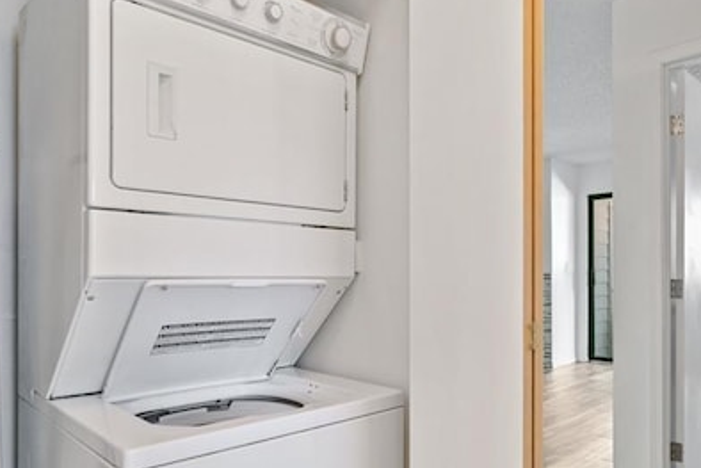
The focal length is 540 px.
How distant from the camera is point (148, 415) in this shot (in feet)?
4.47

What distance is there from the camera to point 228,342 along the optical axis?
1530 mm

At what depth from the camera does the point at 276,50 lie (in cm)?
149

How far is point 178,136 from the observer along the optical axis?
4.28 ft

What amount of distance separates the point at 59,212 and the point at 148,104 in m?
0.36

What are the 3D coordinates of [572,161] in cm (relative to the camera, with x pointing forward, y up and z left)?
(667, 91, -279)

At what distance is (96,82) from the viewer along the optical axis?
121 cm

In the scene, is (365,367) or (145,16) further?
(365,367)

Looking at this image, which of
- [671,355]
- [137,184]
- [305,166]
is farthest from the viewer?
[671,355]

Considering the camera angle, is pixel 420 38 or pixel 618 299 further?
pixel 618 299

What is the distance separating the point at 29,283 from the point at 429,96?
1237mm

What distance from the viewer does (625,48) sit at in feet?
8.95

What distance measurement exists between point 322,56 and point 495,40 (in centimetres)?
51

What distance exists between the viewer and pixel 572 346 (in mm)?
6779

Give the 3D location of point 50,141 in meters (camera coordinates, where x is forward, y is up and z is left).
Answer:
(1.47, 0.23, 0.75)

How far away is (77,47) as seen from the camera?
4.21 feet

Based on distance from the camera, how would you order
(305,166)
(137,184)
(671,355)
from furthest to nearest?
(671,355) > (305,166) > (137,184)

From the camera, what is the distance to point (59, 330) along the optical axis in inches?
52.8

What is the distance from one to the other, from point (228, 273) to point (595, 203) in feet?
21.7

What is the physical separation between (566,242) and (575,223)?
347mm

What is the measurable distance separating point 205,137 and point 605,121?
4435 mm

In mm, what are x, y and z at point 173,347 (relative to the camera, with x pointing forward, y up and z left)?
(1434, -299, 453)
